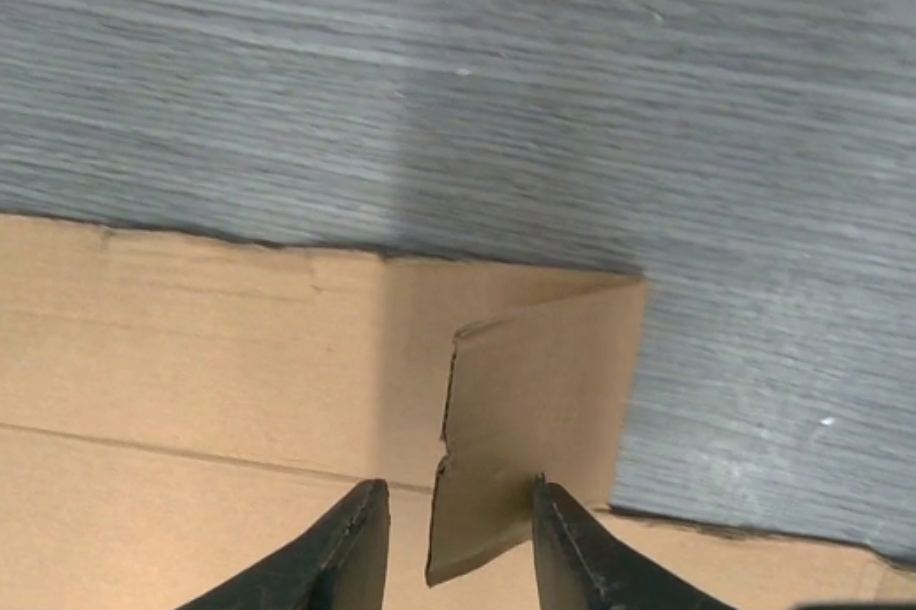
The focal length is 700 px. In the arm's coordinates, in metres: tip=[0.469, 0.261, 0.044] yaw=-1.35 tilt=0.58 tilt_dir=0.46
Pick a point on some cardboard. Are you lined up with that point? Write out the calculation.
Cardboard: pixel (142, 407)
Spot straight below the gripper: (454, 490)
Error right in the image ≈ -0.088 m
Error up in the image ≈ 0.008 m
Image right, in the arm's axes = (cos(yaw), sin(yaw)) = (cos(-1.35), sin(-1.35)) = (0.219, -0.976)
Image up, in the arm's axes = (-sin(yaw), cos(yaw)) = (0.976, 0.219)
Move = error right * image right + error up * image up = -0.088 * (0.219, -0.976) + 0.008 * (0.976, 0.219) = (-0.011, 0.088) m
Target = tip + move = (0.469, 0.261) + (-0.011, 0.088) = (0.458, 0.349) m
Length of the move = sqrt((-0.011)^2 + 0.088^2) = 0.089 m
Lined up (within 0.02 m)? 0.089 >= 0.02, so no
